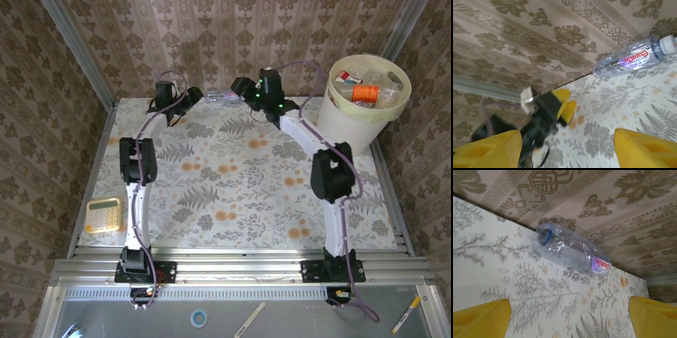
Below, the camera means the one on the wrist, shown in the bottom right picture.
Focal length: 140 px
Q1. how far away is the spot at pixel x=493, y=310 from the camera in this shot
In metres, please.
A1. 0.075 metres

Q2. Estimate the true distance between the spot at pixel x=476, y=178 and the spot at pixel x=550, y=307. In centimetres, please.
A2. 17.6 centimetres

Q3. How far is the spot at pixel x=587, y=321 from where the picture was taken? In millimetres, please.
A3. 254 millimetres

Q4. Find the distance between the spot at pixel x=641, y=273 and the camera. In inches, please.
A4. 24.0 inches

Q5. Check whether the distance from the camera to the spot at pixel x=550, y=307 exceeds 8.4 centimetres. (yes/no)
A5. yes

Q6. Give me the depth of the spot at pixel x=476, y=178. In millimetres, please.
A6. 127 millimetres

